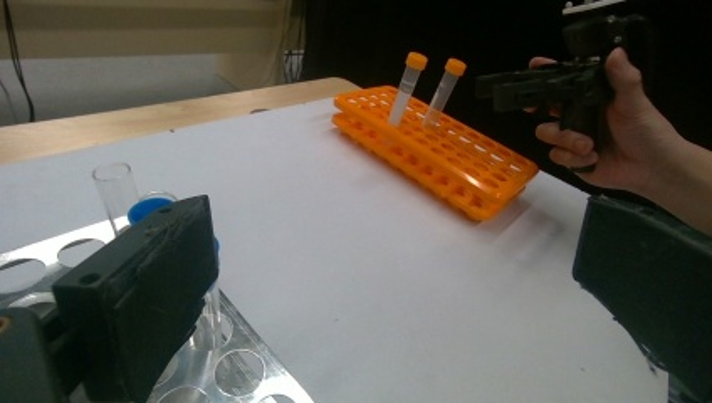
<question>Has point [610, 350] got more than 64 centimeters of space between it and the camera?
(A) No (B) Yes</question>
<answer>A</answer>
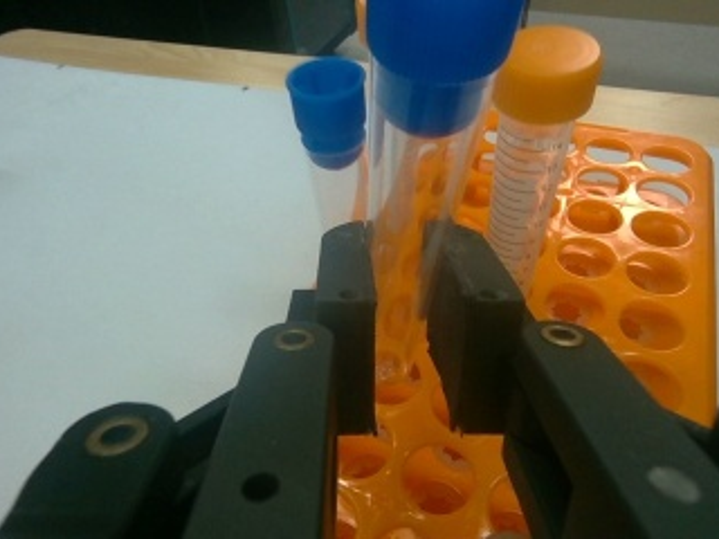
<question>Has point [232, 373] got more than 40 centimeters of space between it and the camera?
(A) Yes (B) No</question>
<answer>B</answer>
